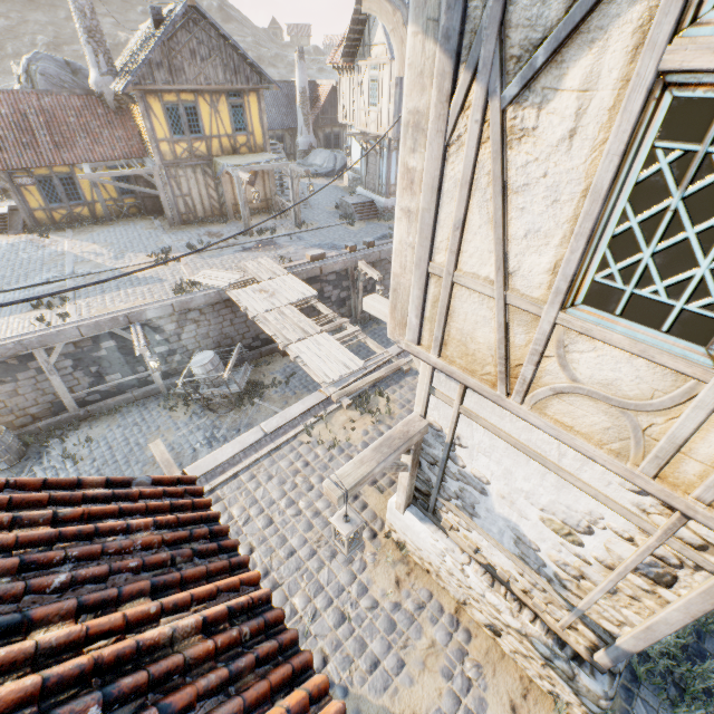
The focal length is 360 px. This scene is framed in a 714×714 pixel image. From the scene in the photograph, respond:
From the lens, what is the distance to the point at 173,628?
7.50ft

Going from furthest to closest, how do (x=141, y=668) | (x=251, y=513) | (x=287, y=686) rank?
(x=251, y=513) > (x=287, y=686) > (x=141, y=668)

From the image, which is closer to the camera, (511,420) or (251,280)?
(511,420)

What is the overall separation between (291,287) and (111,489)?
1072cm

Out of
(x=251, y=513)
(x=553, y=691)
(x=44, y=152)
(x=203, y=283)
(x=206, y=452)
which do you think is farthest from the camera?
(x=44, y=152)

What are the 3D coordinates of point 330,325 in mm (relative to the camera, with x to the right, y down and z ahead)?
(-830, -1007, 11305)

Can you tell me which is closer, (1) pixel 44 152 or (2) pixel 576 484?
(2) pixel 576 484

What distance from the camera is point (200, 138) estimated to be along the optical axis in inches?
701

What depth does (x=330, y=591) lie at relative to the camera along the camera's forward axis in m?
5.64

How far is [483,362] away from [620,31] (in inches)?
88.9

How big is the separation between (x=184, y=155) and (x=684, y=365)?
2144 cm

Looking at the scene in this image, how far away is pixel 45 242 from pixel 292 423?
1781 cm

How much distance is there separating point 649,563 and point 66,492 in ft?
16.0

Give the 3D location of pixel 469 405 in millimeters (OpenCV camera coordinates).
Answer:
(1239, 536, 3945)

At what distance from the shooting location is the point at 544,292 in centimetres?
261

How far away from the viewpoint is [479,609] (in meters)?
5.11

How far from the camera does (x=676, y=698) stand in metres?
4.64

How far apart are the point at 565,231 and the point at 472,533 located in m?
4.17

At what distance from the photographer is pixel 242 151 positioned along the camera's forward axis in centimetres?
1911

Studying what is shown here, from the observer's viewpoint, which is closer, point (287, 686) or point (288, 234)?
point (287, 686)

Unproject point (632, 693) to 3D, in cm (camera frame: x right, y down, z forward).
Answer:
(364, 445, 473)

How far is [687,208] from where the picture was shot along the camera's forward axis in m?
1.88

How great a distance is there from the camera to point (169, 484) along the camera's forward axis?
3570mm
